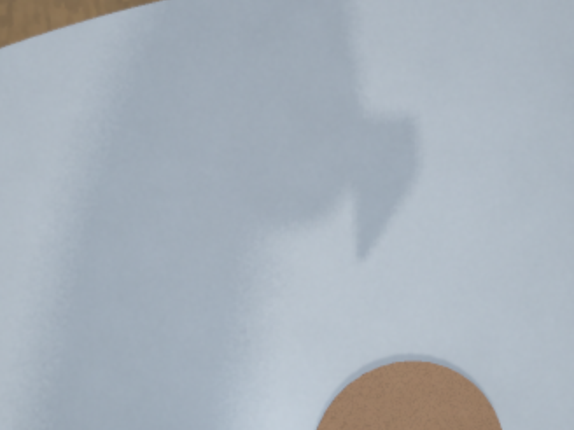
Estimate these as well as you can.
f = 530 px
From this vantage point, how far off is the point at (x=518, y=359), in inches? 10 in.
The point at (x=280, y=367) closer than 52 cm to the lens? yes
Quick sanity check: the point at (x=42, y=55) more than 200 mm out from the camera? yes
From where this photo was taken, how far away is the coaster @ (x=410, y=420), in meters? It's roughly 0.24 m from the lens.
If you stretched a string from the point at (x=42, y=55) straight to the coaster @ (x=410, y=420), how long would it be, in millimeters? About 307 mm apart.
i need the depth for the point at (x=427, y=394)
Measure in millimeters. About 241 mm from the camera.
